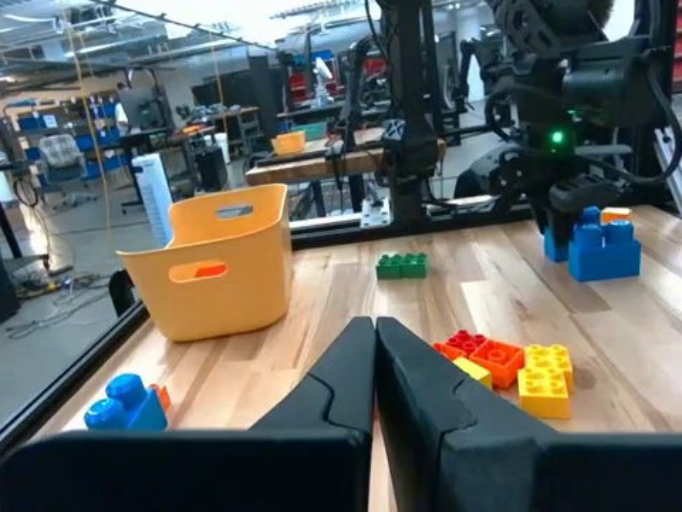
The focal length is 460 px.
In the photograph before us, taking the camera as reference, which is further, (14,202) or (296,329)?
(14,202)

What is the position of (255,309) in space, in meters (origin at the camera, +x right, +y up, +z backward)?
(-0.096, -0.059, -0.511)

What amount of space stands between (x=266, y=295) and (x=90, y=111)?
4581mm

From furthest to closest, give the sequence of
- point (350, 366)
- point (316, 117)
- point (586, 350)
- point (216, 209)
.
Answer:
point (316, 117)
point (216, 209)
point (586, 350)
point (350, 366)

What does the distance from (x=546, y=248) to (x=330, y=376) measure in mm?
582

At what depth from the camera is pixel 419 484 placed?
7.0 centimetres

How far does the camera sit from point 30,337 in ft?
8.952

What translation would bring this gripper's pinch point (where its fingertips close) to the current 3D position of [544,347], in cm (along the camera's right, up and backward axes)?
(15.8, -5.5, -26.6)

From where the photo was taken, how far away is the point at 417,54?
2.144 ft

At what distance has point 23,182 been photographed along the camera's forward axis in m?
3.821

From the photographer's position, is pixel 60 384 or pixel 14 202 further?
pixel 14 202

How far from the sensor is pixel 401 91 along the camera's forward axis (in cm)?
67.0

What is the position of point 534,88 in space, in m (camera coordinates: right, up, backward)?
(0.200, 0.173, -0.477)

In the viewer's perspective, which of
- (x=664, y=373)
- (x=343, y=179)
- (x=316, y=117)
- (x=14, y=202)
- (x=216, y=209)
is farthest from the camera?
(x=14, y=202)

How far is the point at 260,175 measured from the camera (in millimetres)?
1821

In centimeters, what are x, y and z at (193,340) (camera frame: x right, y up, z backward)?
(-17.1, -9.8, -53.0)

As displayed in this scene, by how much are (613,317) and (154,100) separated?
4643mm

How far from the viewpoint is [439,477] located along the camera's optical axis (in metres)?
0.062

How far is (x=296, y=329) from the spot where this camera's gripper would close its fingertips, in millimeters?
421

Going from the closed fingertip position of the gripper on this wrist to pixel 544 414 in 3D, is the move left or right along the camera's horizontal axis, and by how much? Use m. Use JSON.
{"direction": "right", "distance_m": 0.137}

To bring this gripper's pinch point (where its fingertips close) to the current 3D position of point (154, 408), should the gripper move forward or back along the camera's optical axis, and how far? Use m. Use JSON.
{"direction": "forward", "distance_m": 0.266}

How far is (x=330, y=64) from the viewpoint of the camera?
11.365ft

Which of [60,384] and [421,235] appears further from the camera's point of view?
[421,235]

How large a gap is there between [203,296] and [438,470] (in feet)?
1.512

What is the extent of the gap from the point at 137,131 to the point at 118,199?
0.702 metres

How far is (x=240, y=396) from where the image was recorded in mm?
418

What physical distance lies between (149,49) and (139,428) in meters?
4.817
